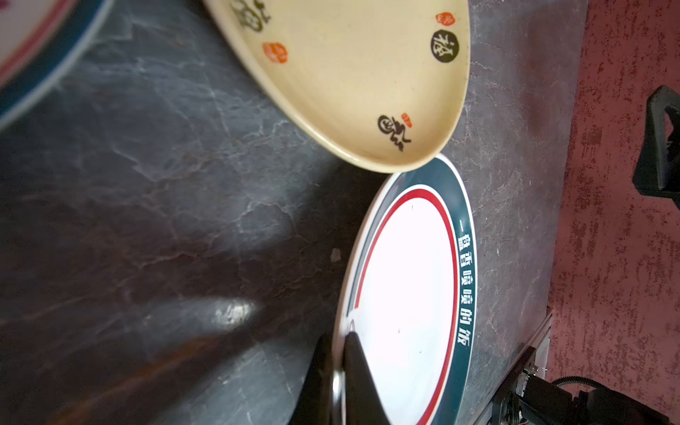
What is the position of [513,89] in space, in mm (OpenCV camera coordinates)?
(198, -128, 269)

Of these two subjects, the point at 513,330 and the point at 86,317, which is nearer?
the point at 86,317

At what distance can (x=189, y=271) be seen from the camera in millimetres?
82

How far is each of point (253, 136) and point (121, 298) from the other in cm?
6.4

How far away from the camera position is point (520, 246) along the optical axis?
356mm

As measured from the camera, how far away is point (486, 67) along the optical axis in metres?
0.219

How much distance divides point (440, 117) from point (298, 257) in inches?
3.94

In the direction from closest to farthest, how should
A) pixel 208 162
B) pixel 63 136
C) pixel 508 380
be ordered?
pixel 63 136 → pixel 208 162 → pixel 508 380

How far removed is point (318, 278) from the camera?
118mm

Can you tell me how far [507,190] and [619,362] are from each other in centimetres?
56.8

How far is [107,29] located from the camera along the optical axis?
6.4 cm

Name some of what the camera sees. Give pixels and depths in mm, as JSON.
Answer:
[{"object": "cream plate", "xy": [350, 73], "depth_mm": 106}]

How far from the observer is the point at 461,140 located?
201 mm

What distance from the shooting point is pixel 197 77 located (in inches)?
3.06

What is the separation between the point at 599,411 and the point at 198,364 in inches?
19.35

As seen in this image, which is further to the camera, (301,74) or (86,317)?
(301,74)

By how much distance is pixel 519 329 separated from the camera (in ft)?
1.302

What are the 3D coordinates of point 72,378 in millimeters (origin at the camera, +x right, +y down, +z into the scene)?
(-74, 43, 66)
